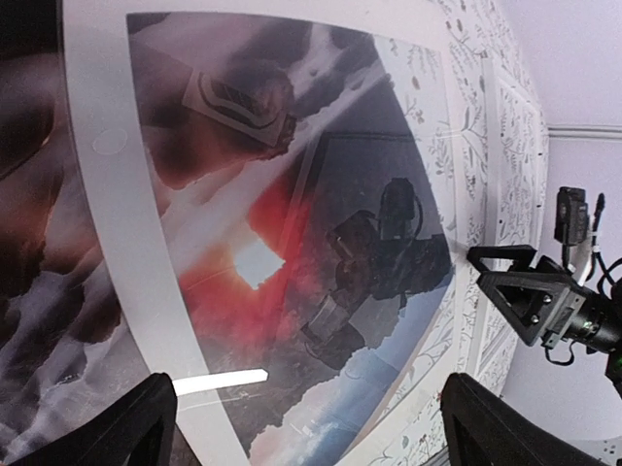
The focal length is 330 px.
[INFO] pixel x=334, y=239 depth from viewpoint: 18.5cm.
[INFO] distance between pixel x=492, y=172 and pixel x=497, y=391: 56.0cm.
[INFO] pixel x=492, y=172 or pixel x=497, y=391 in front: Pixel x=492, y=172.
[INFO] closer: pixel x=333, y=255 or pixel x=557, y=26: Pixel x=333, y=255.
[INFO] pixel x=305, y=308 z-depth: 17.6cm.
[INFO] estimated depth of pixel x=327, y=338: 19.0cm.
